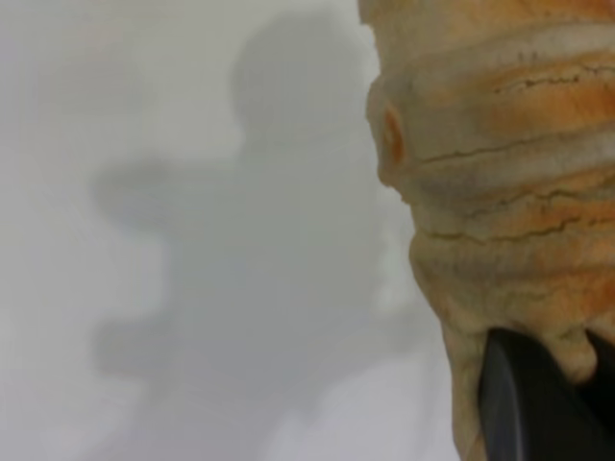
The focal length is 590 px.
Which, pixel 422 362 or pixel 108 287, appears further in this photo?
pixel 422 362

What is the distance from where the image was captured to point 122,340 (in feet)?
0.921

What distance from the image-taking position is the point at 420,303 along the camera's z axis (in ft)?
0.991

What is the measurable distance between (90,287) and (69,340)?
0.026m

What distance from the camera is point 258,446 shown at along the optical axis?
292 mm

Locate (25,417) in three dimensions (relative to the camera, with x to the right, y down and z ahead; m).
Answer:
(-0.134, 0.084, 0.275)

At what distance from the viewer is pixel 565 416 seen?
0.092m

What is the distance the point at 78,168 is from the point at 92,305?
6.4 centimetres

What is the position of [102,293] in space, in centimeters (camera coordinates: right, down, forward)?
(-9.9, 2.6, 27.8)

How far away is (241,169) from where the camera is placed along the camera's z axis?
28.5cm

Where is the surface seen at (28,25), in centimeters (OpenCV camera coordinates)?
(-12.9, -9.6, 26.8)

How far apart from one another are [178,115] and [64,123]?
51 millimetres

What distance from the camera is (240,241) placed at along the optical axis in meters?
0.287

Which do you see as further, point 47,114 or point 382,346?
point 382,346

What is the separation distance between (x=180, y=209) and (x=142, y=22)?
0.088 m

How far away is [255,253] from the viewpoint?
0.288 metres

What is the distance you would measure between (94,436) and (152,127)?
0.149m

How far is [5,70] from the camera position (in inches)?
10.53

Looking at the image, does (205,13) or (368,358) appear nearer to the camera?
(205,13)

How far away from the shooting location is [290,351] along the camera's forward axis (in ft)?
0.961

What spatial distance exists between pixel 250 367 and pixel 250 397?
0.048 ft
